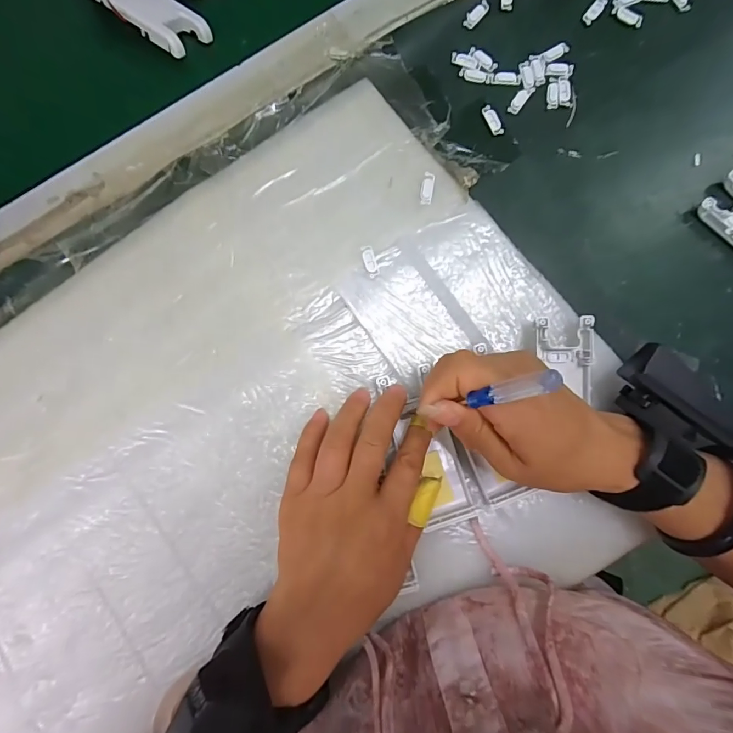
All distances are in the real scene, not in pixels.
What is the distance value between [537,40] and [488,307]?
213 mm

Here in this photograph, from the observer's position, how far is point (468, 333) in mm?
303

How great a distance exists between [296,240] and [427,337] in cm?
11.7

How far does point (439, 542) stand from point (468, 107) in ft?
1.048

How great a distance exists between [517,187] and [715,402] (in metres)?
0.210

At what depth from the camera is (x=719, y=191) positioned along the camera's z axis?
0.317m

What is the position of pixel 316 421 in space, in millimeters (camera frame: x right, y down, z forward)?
(-34, 37, 287)

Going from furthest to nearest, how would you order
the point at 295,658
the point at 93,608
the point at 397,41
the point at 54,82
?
the point at 54,82, the point at 397,41, the point at 93,608, the point at 295,658

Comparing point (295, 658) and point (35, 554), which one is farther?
point (35, 554)

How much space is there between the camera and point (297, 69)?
32.0 cm

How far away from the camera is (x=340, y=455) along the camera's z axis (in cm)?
25.7

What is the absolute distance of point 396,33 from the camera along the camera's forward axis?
1.051 ft

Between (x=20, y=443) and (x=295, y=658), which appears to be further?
(x=20, y=443)

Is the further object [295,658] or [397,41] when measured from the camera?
[397,41]

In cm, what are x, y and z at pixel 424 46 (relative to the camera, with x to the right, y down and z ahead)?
(4.4, -24.2, 32.3)

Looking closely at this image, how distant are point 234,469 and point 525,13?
1.328 feet

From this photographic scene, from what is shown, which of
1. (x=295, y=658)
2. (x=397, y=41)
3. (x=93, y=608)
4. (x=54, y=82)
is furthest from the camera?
(x=54, y=82)

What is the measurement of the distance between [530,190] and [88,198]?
32.8 centimetres

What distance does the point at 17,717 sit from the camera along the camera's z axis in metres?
0.281

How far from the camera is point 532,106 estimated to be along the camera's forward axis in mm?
324

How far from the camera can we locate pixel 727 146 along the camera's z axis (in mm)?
321

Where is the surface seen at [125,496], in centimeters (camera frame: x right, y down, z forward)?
(-16.9, 9.1, 29.9)

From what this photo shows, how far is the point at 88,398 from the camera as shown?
0.303m
